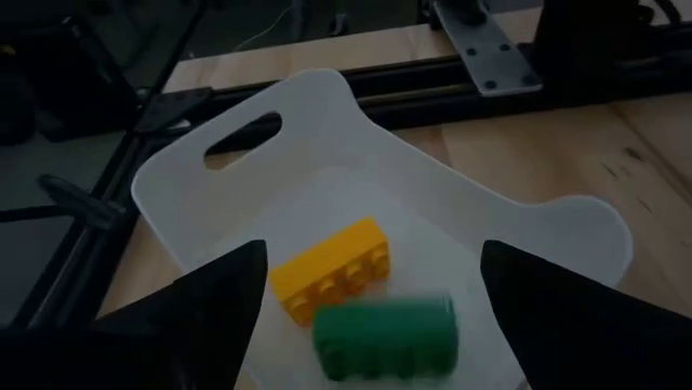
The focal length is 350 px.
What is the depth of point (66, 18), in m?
1.58
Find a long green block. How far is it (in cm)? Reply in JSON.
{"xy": [385, 338], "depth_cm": 14.1}
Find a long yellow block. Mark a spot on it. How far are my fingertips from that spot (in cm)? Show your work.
Where the fingertips would meet: at (380, 260), depth: about 11.0 cm
Long yellow block: at (329, 270), depth: about 17.4 cm
Forward = object depth - fingertip depth = 17.4 - 11.0 = 6.4 cm
Right of the fingertips: about -2.0 cm
Down from the fingertips: about 1.6 cm
Straight-line distance = sqrt(forward^2 + right^2 + down^2) = sqrt(6.4^2 + (-2.0)^2 + 1.6^2) = 6.9 cm
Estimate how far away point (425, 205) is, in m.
0.22
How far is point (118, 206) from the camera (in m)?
0.25
